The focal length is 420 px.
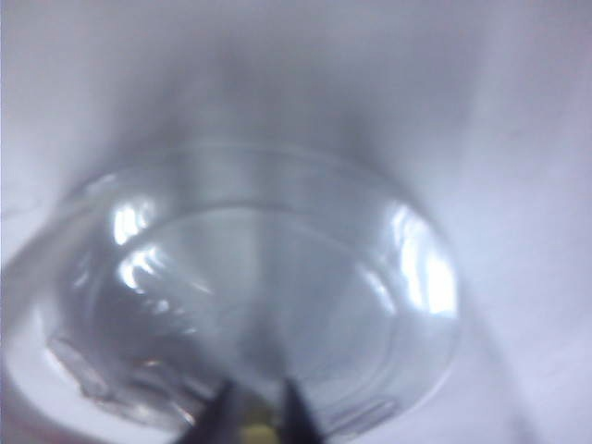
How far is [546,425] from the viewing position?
0.112 meters

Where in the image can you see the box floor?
(527, 203)

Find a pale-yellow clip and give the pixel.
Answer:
(258,427)

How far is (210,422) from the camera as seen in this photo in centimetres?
8.0
